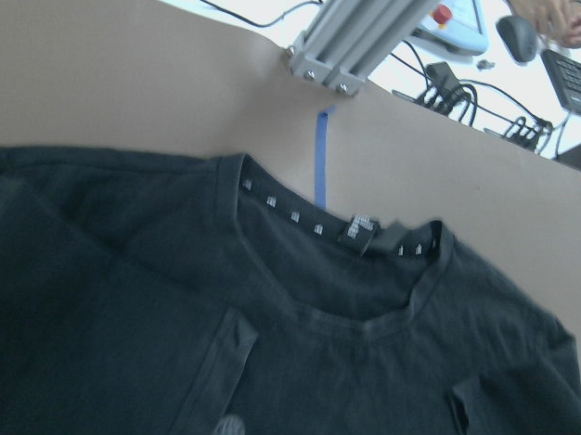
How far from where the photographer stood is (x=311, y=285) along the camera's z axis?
295 mm

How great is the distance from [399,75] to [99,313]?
538 millimetres

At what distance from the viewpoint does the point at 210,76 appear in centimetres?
33.0

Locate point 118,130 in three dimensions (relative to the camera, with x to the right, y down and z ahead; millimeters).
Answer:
(-111, -56, 280)

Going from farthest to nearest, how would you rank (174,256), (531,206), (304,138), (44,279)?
(531,206) → (304,138) → (174,256) → (44,279)

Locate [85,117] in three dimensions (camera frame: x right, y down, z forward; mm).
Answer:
(-129, -63, 272)

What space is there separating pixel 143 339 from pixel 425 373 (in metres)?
0.198

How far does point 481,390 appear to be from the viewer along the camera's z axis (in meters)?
0.323

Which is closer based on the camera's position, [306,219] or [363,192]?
[306,219]

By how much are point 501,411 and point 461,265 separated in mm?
115

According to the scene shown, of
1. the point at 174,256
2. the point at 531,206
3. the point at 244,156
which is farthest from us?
the point at 531,206

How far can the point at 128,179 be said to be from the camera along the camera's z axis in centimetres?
26.6

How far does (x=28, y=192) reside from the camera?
0.757 ft

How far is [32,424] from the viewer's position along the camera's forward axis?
19.5 centimetres

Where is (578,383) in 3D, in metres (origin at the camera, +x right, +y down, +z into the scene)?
(0.252, 0.145, 0.373)

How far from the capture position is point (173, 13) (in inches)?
13.24

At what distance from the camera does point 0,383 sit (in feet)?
0.638

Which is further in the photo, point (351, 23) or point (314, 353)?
point (351, 23)

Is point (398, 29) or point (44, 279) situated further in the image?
point (398, 29)

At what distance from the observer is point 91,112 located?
27.5 cm

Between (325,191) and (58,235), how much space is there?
0.189m

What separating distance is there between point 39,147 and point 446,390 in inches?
12.36

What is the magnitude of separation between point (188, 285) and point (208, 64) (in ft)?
0.576
